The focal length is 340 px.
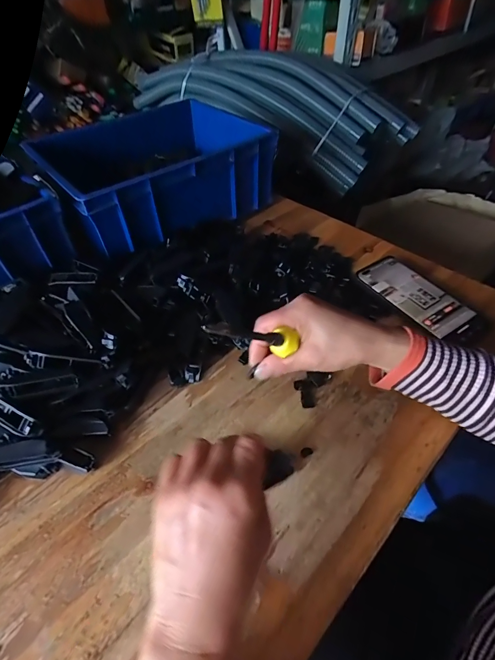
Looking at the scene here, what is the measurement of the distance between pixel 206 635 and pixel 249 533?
51 mm

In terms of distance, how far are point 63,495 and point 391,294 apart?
1.411 feet

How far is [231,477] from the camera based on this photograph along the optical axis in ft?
0.69

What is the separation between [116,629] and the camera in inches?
9.72

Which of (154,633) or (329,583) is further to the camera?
(329,583)

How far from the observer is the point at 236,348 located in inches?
16.33

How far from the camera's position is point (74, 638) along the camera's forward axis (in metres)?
0.24

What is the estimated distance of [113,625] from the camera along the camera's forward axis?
24.8cm

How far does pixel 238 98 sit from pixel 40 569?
0.93 metres

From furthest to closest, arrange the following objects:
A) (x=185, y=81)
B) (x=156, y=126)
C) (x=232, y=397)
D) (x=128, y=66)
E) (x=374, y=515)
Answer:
(x=128, y=66), (x=185, y=81), (x=156, y=126), (x=232, y=397), (x=374, y=515)

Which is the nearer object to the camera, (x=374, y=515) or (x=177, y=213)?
(x=374, y=515)

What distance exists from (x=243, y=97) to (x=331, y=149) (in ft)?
0.79

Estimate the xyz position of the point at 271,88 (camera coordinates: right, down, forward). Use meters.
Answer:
(0.055, -0.558, 0.792)

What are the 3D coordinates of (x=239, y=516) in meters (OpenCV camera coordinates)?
(-0.004, 0.109, 0.200)

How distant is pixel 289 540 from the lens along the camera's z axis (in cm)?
28.1

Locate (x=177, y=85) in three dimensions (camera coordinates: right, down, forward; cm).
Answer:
(-19.0, -66.7, 93.3)

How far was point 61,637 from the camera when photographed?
0.803 ft

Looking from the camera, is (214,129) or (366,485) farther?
(214,129)

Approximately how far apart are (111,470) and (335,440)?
0.22m

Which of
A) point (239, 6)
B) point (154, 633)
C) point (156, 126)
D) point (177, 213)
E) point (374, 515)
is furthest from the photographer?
point (239, 6)

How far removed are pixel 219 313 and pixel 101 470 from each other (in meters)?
0.21

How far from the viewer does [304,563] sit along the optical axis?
26.8 cm

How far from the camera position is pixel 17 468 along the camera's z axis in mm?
310
